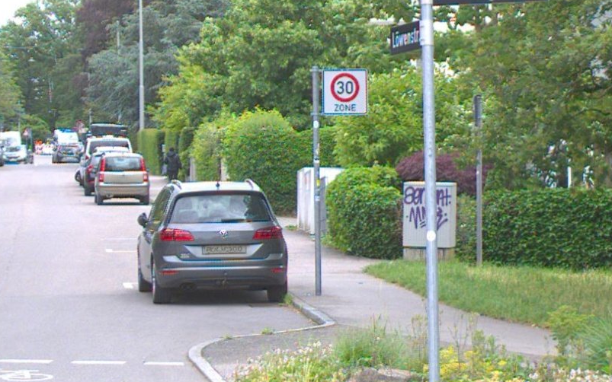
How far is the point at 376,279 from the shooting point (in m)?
37.6

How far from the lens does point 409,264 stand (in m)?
38.9

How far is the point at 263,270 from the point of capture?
33196mm

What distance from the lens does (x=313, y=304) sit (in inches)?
1301

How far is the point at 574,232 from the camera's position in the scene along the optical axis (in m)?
43.2

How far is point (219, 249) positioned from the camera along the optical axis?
33.1m

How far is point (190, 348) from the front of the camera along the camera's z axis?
26.1 metres

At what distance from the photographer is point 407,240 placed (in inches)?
1734

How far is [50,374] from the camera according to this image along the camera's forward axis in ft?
73.7
